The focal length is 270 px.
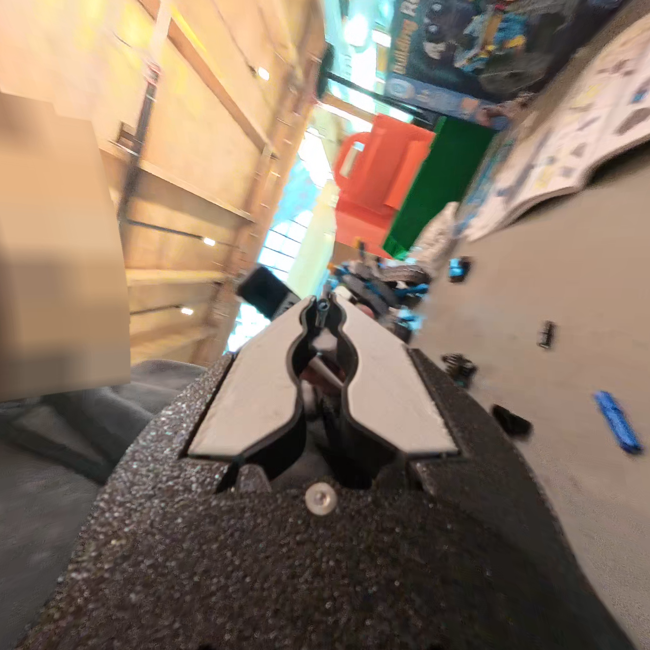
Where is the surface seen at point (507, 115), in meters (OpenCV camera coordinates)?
(0.293, -0.335, 0.437)

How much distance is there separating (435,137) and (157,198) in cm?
391.1

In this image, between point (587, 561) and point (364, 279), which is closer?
point (587, 561)

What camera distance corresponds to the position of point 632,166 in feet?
0.526

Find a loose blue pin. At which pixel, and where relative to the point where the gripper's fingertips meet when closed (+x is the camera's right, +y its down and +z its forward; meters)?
[617, 425], offset (0.111, 0.053, -0.050)

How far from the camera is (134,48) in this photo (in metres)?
2.392

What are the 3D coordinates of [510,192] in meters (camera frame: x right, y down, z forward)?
(0.209, -0.150, 0.308)

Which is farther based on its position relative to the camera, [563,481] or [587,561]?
[563,481]

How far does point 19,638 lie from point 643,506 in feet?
0.948

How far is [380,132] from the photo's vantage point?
0.740m

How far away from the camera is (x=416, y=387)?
0.081 metres

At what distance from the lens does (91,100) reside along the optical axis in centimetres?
224.4

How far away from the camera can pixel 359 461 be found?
74mm

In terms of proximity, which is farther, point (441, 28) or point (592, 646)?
point (441, 28)

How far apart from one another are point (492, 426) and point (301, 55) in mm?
6472

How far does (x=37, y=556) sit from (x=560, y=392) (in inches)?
12.40

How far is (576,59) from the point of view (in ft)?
1.014

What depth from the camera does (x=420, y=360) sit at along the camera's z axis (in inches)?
3.56
